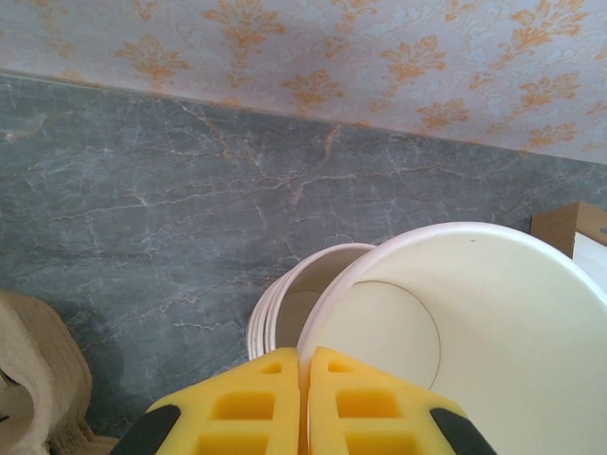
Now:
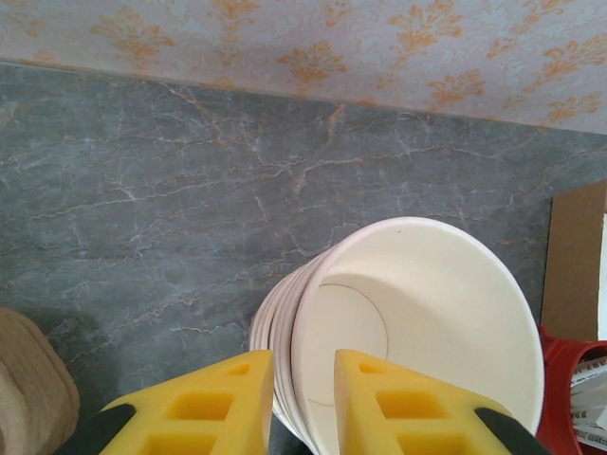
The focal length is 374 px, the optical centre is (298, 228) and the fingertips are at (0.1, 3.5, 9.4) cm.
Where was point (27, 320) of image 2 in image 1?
[50, 309]
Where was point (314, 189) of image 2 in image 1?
[310, 201]
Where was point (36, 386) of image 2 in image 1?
[59, 363]
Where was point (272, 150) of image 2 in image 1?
[273, 165]
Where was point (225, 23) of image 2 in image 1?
[235, 51]
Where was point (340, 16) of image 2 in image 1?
[338, 49]
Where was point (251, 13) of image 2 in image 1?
[259, 44]
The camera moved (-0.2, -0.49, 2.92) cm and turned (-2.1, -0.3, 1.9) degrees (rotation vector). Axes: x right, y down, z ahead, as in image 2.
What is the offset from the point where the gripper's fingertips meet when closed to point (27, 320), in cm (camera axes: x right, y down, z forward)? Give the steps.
Same point in image 1: (50, 309)
Lens distortion: small
Without the rotation = (50, 309) rotated by (2.1, 0.3, -1.9) degrees = (57, 303)
Shift in x = 57 - 27 = 30 px
Pixels from centre = 57 - 298 = -241 px
Depth = (focal length · move right - pixels from centre · move ahead) / shift = (374 · (-0.2) - (-241) · 2.92) / 30 = (-74.8 - (-703.72)) / 30 = 628.92 / 30 = 21.0 cm
Right of the camera ≈ -15.4 cm
Down from the camera ≈ 5.3 cm
Offset = (right, down, depth) - fingertips = (-15.4, 5.3, 21.0) - (0.1, 3.5, 9.4) = (-15.5, 1.8, 11.6) cm
Between the fingers? no
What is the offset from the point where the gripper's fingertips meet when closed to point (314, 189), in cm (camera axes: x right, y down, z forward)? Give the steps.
Same point in image 1: (310, 201)
Lens distortion: small
Without the rotation = (310, 201) rotated by (2.1, 0.3, -1.9) degrees = (311, 187)
Shift in x = 311 - 314 = -3 px, too small to triangulate
Depth by eye ≈ 33.2 cm
Right of the camera = (x - centre x) · depth / focal length = (314 - 298) · 33.2 / 374 = 1.4 cm
Down from the camera = (y - centre y) · depth / focal length = (189 - 228) · 33.2 / 374 = -3.5 cm
Offset = (right, down, depth) - fingertips = (1.4, -3.5, 33.2) - (0.1, 3.5, 9.4) = (1.3, -7.0, 23.8) cm
Between the fingers? no
